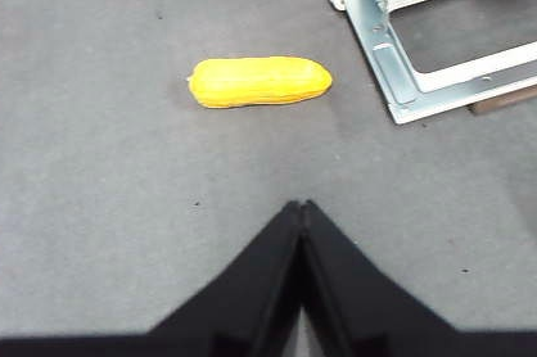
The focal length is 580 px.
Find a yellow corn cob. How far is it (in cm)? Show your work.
Pixel: (222, 82)
Edge pixels: (189, 84), (330, 78)
Apparent size = √((330 - 189)² + (84 - 78)²) = 141 px
Physical size ≈ 13.5 cm
Distance from the camera = focal length · physical size / apparent size = 580 · 13.5 / 141 = 55.5 cm
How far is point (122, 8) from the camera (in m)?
0.677
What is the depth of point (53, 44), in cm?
66.0
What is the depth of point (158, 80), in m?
0.610
